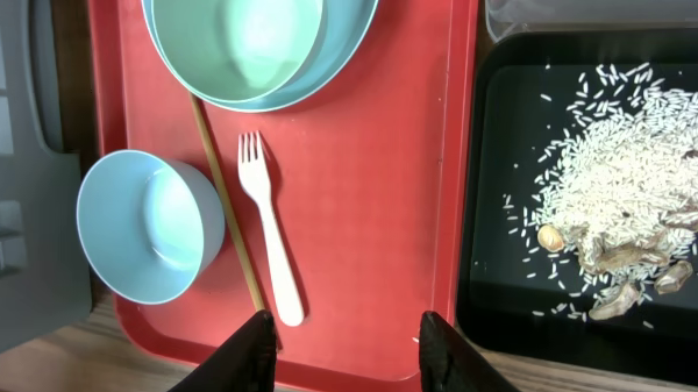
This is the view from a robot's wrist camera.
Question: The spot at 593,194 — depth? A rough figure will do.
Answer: 23 cm

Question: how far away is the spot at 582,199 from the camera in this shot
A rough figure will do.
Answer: 24 cm

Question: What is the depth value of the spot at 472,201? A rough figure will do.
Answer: 25 cm

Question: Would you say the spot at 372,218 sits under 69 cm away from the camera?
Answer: Yep

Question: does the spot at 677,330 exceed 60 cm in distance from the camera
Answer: Nope

